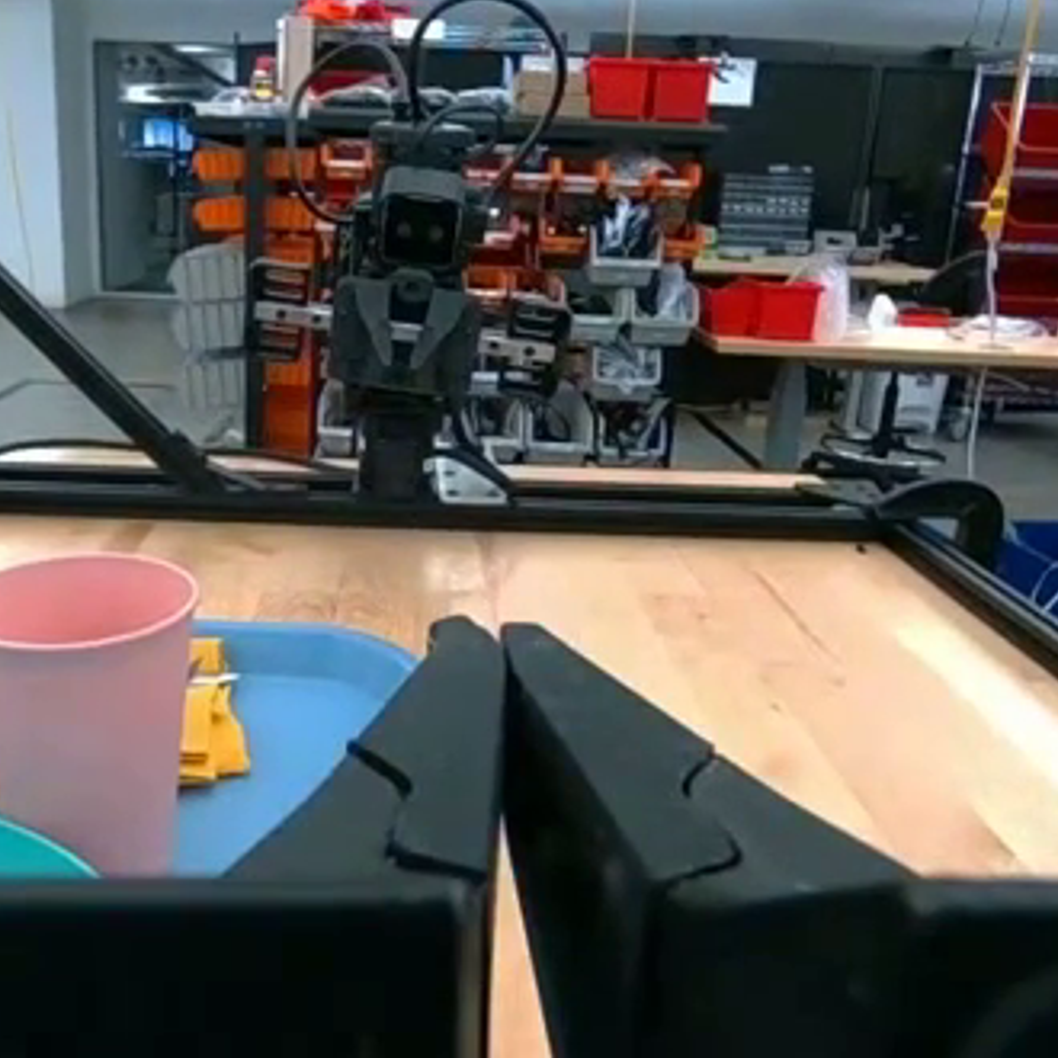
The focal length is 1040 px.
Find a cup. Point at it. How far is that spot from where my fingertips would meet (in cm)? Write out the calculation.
Where the fingertips would meet: at (489, 666), depth ≈ 10.9 cm
Cup: at (52, 687), depth ≈ 33.1 cm
Forward = object depth - fingertip depth = 33.1 - 10.9 = 22.2 cm
Right of the fingertips ≈ -11.7 cm
Down from the fingertips ≈ 4.5 cm
Total distance = sqrt(forward^2 + right^2 + down^2) = sqrt(22.2^2 + (-11.7)^2 + 4.5^2) = 25.5 cm
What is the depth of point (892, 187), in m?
3.854
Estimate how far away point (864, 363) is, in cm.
231.6
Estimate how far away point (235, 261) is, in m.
2.852
